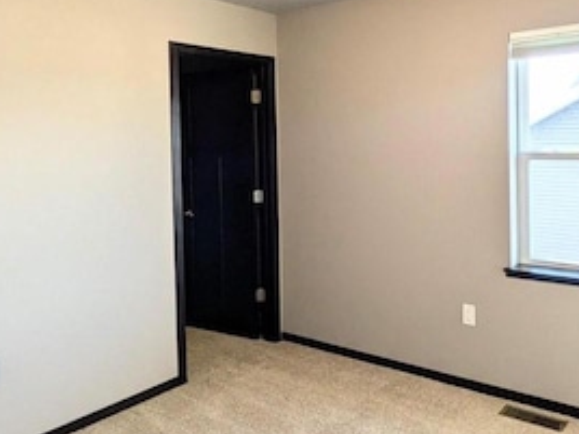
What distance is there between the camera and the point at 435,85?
331 cm

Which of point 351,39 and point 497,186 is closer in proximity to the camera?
point 497,186

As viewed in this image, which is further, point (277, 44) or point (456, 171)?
point (277, 44)

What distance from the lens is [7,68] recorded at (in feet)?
9.48

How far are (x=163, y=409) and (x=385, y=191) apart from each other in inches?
69.2

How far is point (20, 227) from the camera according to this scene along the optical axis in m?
3.01

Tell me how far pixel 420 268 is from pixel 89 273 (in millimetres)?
1847

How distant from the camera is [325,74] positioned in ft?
12.7

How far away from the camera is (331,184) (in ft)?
12.9

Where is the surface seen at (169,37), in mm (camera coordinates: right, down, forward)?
(-684, -1079, 3522)

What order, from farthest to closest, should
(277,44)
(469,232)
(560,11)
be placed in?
(277,44), (469,232), (560,11)

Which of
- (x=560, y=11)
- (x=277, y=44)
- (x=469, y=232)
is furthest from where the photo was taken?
(x=277, y=44)

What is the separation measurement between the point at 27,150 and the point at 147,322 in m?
1.18

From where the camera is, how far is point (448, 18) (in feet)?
10.5

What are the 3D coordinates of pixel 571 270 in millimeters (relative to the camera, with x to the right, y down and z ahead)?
(1512, 283, 2982)

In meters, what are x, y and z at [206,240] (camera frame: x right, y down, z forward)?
(-0.61, 0.16, 4.82)

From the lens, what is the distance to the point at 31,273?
3067 mm

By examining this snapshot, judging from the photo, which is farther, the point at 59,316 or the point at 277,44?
the point at 277,44

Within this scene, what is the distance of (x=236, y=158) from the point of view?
4.45m

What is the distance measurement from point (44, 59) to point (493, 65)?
7.58 feet

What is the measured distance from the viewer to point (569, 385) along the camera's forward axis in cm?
297

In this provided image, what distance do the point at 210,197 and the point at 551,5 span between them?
2.90 m

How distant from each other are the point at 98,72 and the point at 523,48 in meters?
2.28
